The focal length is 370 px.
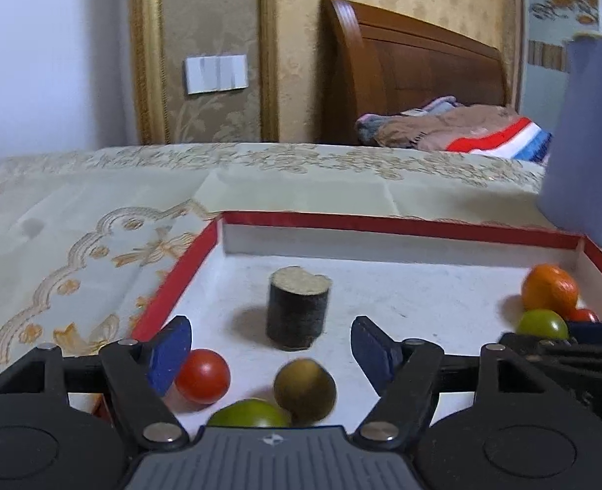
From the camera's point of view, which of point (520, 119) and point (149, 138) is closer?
point (149, 138)

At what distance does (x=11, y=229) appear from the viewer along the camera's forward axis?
0.296 meters

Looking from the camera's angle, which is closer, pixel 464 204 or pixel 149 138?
pixel 464 204

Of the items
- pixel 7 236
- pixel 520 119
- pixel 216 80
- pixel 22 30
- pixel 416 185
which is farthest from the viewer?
pixel 520 119

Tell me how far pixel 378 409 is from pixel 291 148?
502mm

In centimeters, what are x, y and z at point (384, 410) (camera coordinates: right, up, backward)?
(1.7, -3.3, -6.8)

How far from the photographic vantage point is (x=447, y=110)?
135.0 centimetres

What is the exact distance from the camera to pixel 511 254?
0.265m

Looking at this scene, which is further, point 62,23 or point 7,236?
point 62,23

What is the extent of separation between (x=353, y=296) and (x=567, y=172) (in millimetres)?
305

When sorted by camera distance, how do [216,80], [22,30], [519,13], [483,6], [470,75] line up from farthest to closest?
[519,13] > [483,6] > [470,75] > [216,80] > [22,30]

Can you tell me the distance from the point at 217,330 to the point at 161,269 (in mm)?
73

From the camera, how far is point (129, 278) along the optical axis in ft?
0.810

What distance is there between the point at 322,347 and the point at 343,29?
3.567 ft

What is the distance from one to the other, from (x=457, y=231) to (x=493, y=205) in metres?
0.166

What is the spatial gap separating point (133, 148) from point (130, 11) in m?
0.364

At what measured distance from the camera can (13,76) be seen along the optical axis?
1.817 ft

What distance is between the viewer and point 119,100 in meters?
0.767

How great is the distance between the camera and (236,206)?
0.356 m

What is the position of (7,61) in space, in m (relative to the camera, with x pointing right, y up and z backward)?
(-0.617, 0.390, -0.528)

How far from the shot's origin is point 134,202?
1.192ft

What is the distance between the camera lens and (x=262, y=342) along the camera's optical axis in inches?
7.94

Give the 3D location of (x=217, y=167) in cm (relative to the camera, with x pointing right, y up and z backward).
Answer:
(-10.4, 9.8, -45.0)
